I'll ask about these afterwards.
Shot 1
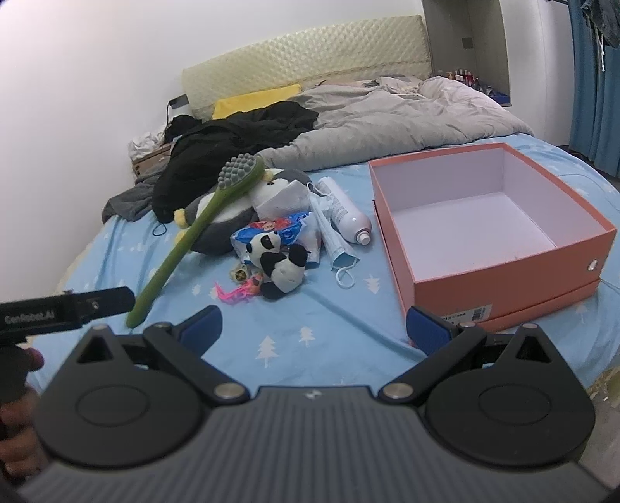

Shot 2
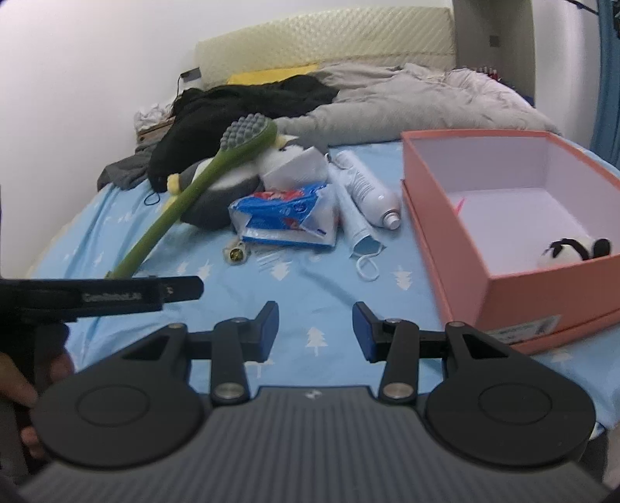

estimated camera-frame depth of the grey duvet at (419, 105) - 664 mm
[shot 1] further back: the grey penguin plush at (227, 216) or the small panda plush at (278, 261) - The grey penguin plush
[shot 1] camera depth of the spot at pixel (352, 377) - 318 mm
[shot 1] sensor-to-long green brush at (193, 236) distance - 541 mm
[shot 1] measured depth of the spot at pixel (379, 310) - 398 mm
